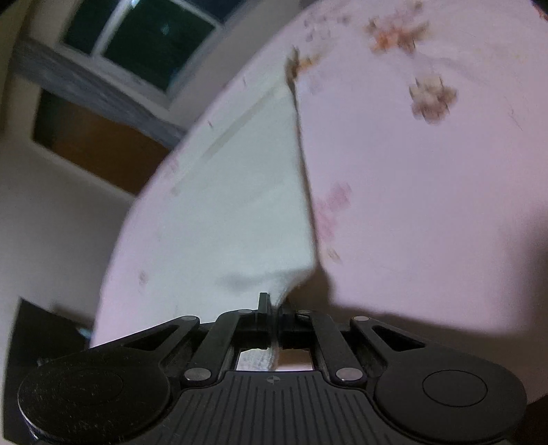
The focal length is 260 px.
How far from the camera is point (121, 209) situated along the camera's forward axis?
8.486ft

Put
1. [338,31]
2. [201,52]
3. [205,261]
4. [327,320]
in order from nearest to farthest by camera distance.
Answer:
[327,320], [205,261], [338,31], [201,52]

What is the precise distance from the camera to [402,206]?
141 mm

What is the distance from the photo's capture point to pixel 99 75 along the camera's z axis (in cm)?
165.1

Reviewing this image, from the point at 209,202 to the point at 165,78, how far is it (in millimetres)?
2160

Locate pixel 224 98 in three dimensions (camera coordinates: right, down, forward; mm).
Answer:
(-144, -363, 681)

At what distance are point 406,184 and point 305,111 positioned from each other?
0.584 feet

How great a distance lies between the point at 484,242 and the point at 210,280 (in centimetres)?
24.7

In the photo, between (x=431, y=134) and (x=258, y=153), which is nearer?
(x=431, y=134)

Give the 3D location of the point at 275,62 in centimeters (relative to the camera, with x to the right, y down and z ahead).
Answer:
(0.4, -35.5, 49.1)

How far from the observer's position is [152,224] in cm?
63.8

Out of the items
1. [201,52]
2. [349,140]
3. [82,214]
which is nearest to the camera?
[349,140]

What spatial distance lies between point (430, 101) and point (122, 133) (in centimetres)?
265.4

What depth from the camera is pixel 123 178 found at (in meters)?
2.508

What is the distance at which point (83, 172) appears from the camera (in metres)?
2.321

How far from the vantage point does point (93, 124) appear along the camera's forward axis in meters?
1.952

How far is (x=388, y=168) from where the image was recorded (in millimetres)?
160

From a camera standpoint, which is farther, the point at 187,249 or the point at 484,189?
the point at 187,249

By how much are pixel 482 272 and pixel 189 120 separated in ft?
8.032

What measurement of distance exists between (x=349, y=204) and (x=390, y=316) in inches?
3.29

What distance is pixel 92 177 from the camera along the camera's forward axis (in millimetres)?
2394

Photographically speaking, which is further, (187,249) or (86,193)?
(86,193)

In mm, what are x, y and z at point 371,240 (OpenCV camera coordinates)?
(59, 10, 149)
